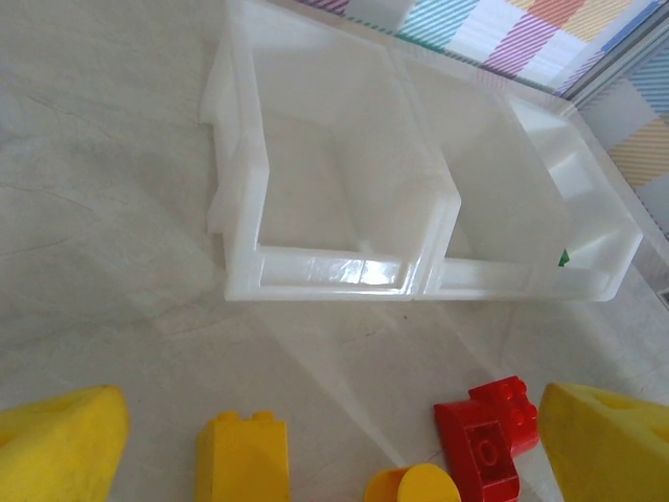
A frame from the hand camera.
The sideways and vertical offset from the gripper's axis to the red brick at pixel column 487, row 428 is 4 inches right and 5 inches down.
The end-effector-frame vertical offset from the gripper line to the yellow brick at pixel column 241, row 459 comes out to 3 inches down.
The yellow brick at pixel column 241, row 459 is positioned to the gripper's left.
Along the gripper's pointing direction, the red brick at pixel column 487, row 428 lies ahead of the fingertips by 4 inches.
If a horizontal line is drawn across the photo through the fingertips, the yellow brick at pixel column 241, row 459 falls below it.
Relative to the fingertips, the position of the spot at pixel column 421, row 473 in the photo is lower.
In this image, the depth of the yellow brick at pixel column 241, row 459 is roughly 6 inches.
